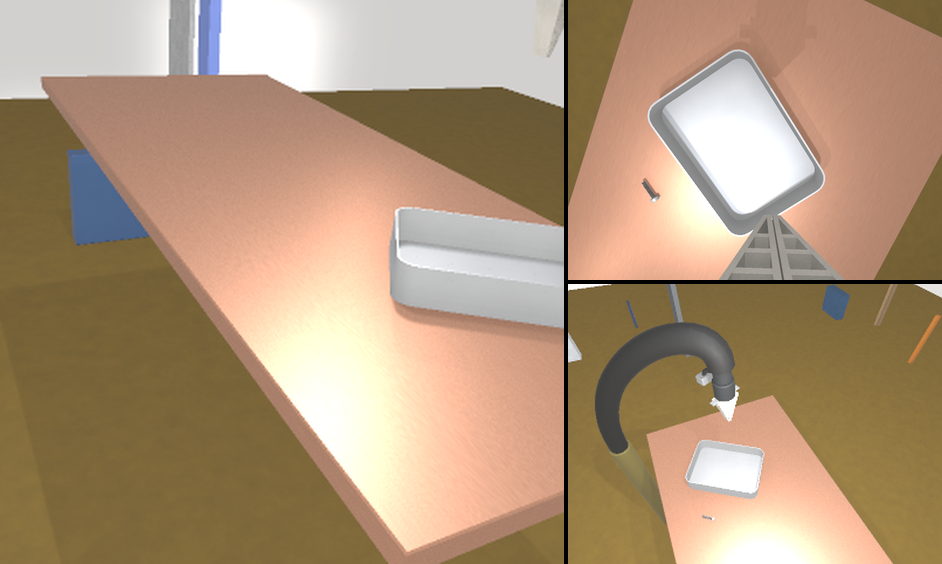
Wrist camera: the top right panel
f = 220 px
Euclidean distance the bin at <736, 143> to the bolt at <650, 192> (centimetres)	19.2
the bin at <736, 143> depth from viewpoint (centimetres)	42.4
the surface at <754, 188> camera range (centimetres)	43.9
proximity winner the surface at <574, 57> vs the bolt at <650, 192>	bolt at <650, 192>
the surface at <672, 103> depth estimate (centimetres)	41.0
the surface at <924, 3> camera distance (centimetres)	121.1
